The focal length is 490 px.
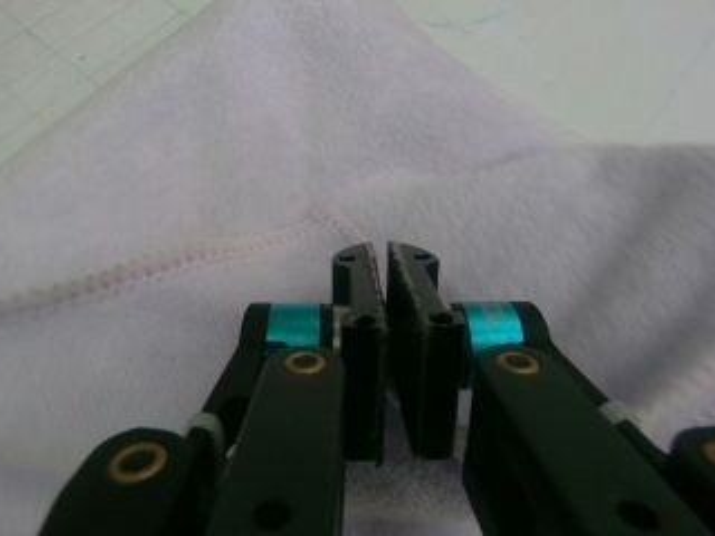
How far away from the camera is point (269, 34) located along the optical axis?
7.19 inches

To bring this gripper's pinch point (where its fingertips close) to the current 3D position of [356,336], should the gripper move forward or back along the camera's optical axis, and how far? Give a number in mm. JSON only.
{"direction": "back", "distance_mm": 32}

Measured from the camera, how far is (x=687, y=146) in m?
0.18

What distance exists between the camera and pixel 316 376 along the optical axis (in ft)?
0.22

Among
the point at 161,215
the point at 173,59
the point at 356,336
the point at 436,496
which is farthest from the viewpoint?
the point at 173,59

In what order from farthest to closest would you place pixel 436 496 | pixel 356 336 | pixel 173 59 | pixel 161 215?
pixel 173 59
pixel 161 215
pixel 436 496
pixel 356 336

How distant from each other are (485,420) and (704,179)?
151 millimetres

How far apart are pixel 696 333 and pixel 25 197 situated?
0.649 feet

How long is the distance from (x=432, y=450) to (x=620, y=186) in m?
0.13

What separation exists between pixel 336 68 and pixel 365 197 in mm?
56

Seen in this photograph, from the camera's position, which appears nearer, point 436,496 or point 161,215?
point 436,496

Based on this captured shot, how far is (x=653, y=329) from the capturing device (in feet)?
0.47

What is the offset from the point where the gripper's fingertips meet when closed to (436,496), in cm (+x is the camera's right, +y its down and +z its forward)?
(1.5, 4.4, -0.5)

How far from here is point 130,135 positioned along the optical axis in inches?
6.24

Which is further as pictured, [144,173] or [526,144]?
[526,144]

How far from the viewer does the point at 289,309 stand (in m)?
0.09

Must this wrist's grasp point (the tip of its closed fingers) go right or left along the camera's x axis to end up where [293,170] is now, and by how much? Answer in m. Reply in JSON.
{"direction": "left", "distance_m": 0.024}

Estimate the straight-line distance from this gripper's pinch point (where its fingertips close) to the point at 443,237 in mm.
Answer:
54

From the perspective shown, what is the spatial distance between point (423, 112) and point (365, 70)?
2.8 centimetres

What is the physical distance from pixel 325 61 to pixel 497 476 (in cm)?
16.1

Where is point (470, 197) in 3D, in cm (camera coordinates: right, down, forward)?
(3.8, -2.4, 16.6)

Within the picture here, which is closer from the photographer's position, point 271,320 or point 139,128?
point 271,320

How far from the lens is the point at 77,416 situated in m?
0.12

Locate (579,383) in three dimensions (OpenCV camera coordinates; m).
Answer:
(0.033, 0.017, 0.074)

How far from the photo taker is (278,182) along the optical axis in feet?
0.54

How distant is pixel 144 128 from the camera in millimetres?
161

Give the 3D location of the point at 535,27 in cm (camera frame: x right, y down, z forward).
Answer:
(7.2, -9.9, 20.2)
